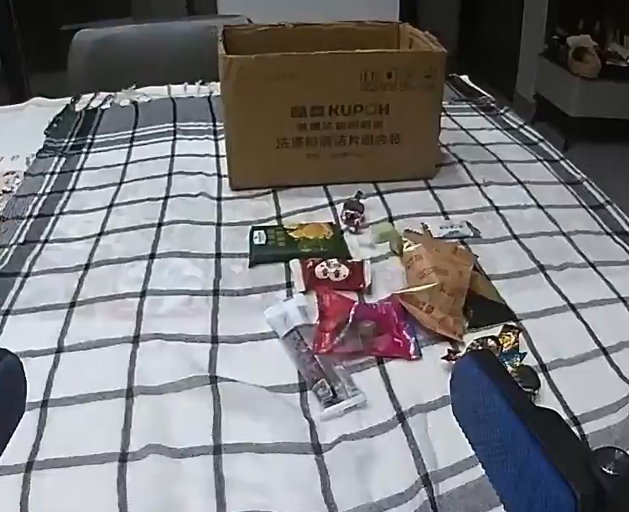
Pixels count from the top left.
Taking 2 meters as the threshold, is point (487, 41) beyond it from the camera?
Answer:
yep
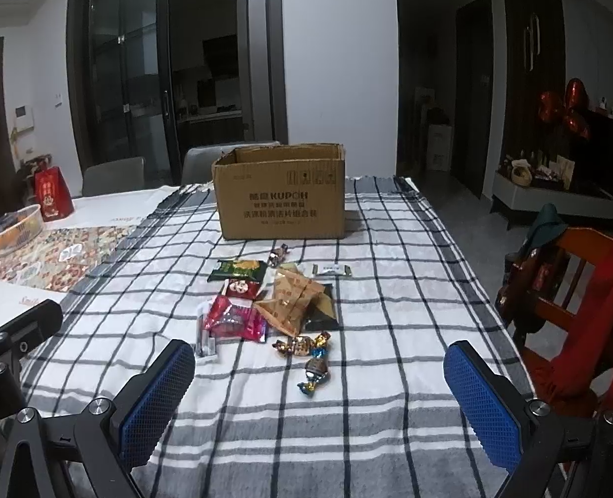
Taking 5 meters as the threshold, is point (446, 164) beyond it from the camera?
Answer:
nope
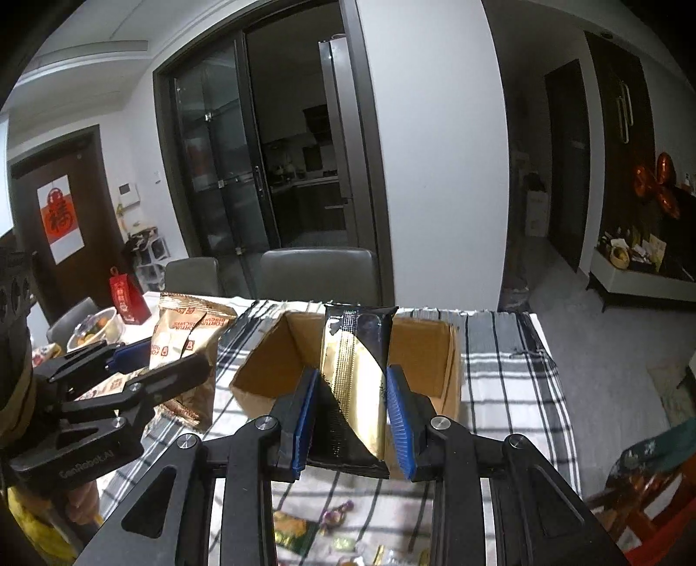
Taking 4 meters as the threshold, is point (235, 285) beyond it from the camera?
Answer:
nope
